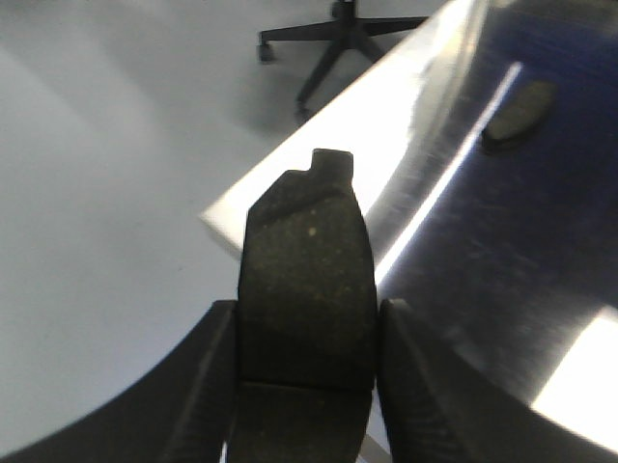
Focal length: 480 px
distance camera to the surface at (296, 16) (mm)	1909
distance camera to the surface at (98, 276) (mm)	1282
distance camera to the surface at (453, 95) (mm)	483
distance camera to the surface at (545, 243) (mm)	386
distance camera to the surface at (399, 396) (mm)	101
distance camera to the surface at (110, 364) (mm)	1148
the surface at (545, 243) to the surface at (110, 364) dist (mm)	1066
